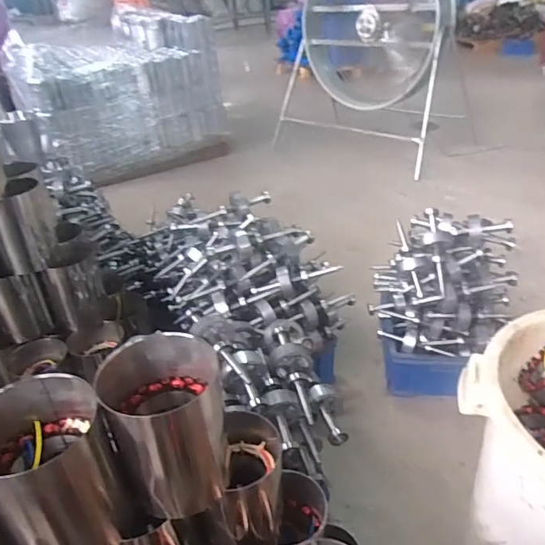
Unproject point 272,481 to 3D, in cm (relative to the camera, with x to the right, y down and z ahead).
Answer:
(0.0, 25.6, 59.0)

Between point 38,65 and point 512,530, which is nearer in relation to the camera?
point 512,530

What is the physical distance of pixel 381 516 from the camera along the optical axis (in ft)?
3.258

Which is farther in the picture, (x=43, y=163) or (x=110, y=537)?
(x=43, y=163)

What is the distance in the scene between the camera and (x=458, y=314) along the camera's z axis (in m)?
1.154

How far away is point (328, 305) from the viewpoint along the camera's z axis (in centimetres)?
118.4

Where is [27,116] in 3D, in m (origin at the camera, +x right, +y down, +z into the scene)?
(-0.759, -0.480, 1.560)

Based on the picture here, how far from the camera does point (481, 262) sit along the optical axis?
1215mm

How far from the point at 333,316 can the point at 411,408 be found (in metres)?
0.312

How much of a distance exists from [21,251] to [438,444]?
101.0 centimetres

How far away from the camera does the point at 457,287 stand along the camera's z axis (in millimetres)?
1163

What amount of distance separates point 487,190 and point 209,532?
218.8 cm

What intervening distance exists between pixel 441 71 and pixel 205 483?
2412 mm

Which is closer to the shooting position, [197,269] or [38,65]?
[197,269]

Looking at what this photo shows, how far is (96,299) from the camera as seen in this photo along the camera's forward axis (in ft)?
3.567

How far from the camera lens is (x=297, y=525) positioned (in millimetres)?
740

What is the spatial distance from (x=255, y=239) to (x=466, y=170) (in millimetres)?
1793

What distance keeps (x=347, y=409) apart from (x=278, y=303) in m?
0.355

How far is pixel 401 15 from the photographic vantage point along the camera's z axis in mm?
2558

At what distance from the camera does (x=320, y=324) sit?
1.165 m

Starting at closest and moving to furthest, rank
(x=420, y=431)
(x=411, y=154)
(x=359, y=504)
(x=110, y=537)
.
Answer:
(x=110, y=537), (x=359, y=504), (x=420, y=431), (x=411, y=154)

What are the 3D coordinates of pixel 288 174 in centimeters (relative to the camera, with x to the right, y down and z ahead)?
(8.7, -53.1, 276.2)

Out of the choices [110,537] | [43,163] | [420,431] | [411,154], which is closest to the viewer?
[110,537]
